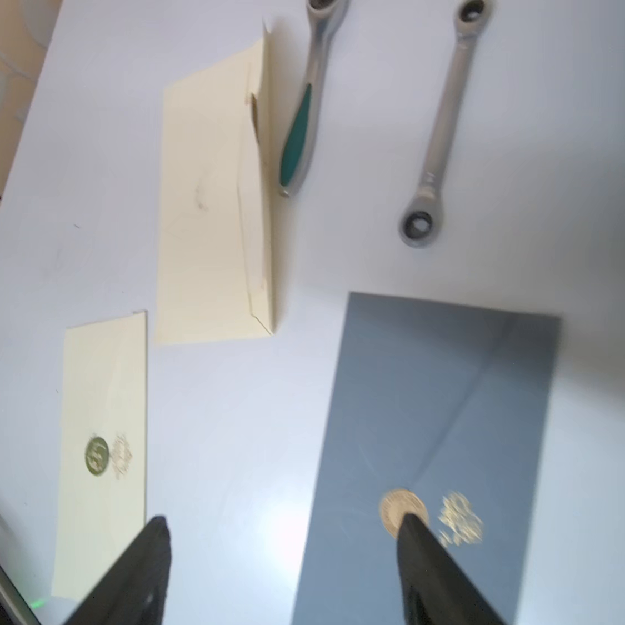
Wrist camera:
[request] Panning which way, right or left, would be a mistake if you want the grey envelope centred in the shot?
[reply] left
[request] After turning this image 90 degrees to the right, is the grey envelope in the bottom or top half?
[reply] bottom
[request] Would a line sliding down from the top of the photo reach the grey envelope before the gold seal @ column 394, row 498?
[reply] yes
